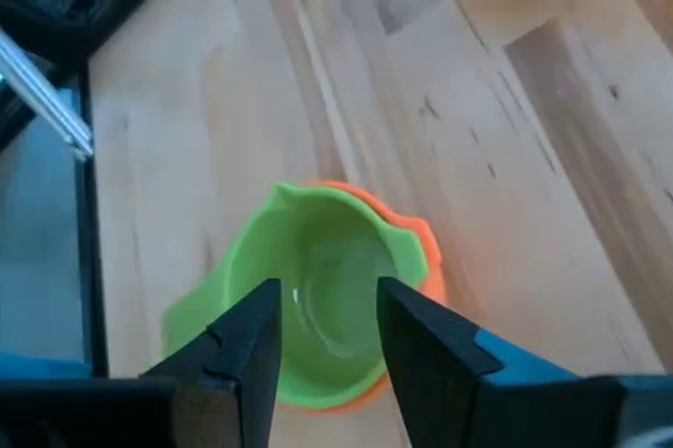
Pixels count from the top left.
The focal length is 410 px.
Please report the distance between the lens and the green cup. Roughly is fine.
19cm.
